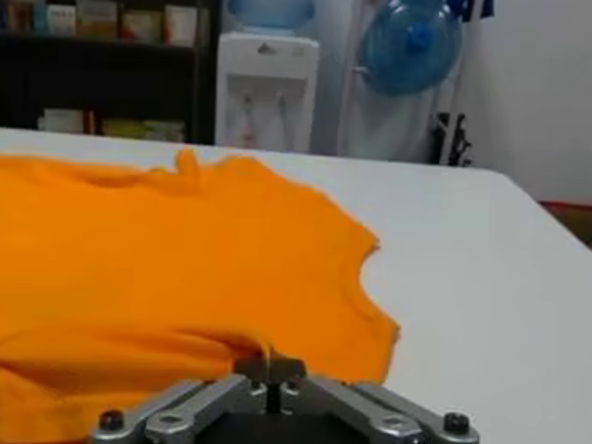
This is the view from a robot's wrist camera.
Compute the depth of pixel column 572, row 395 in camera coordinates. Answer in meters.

0.334

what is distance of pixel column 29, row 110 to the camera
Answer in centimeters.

194.9

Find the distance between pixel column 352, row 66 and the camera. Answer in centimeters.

162.3

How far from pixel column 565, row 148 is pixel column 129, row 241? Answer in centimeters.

198.4

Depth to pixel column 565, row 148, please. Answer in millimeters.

2048

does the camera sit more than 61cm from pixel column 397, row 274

no

